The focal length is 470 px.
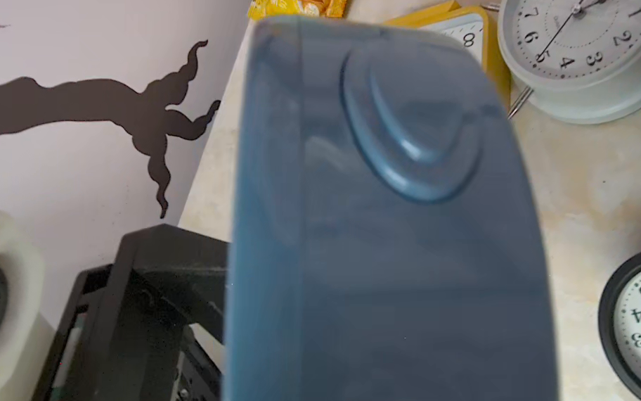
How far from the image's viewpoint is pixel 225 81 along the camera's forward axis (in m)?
0.716

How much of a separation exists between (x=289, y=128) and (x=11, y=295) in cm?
9.7

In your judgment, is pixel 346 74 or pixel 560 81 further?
pixel 560 81

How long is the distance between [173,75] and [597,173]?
1.808 feet

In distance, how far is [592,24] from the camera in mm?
279

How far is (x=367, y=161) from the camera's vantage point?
6.3 centimetres

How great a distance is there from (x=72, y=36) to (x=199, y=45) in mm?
160

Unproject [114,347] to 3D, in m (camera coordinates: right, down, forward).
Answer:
(-0.070, 0.046, 0.172)

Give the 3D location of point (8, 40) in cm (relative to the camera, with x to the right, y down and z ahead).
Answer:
(-34.2, -16.7, 54.2)

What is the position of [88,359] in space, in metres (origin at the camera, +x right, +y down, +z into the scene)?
(-0.077, 0.049, 0.169)

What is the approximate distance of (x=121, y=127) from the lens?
2.142 feet

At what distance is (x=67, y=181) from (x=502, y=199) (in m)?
0.670

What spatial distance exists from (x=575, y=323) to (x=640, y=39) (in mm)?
171

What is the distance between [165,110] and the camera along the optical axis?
67.9 cm

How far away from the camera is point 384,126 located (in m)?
0.064

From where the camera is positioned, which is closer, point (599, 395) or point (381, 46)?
point (381, 46)

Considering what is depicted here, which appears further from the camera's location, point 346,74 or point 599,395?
point 599,395

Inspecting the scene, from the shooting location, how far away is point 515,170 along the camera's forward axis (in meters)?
0.067

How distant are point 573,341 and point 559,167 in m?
0.111

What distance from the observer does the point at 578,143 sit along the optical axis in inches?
12.53

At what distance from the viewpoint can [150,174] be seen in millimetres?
700
